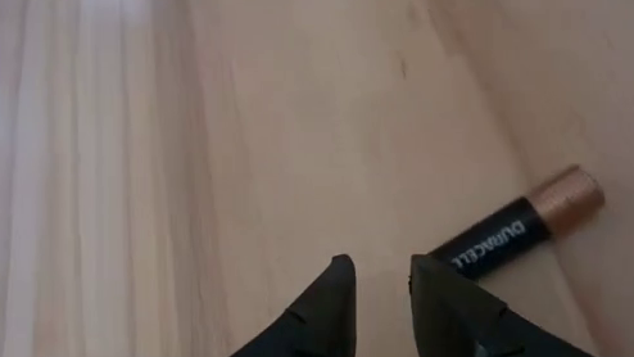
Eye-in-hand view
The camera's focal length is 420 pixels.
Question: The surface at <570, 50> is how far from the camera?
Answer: 13.0 centimetres, roughly.

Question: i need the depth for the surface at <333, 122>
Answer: Close to 16.3 centimetres.

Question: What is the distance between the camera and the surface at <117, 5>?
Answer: Maybe 26.3 centimetres.

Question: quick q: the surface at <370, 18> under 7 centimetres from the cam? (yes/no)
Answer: No

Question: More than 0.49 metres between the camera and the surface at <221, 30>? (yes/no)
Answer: No

